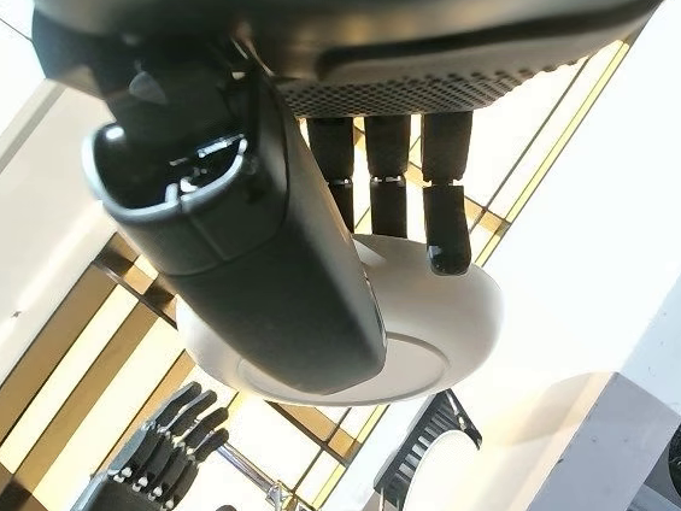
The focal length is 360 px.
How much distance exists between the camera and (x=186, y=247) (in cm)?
6.4

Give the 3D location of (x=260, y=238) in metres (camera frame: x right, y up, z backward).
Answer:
(-0.014, 0.003, -0.063)

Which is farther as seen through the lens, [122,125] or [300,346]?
[300,346]

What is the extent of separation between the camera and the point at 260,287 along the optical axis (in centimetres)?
7.1

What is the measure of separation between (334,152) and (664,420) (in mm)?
208

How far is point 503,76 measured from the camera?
7.1 cm

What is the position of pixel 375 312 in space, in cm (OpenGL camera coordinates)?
(1.0, -1.6, -9.9)

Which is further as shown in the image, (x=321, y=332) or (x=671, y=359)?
(x=671, y=359)

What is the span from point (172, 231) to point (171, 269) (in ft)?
0.035

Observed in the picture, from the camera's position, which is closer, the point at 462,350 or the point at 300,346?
the point at 300,346

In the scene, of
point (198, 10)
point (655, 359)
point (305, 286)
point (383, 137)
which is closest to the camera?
point (198, 10)

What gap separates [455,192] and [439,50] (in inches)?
2.92

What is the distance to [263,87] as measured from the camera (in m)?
0.057

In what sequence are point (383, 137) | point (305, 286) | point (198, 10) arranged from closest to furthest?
1. point (198, 10)
2. point (305, 286)
3. point (383, 137)

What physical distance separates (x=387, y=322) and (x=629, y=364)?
0.152 meters

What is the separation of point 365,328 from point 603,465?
0.174 m

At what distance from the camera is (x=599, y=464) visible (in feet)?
0.577

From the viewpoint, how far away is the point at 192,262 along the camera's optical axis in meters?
0.066

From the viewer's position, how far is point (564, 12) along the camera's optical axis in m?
0.052

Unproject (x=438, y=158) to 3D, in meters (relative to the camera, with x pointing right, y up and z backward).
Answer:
(0.034, 0.033, -0.124)

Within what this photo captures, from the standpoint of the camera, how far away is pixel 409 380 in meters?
0.186

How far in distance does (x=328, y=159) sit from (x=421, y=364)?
10.1 cm

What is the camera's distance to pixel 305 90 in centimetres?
7.2
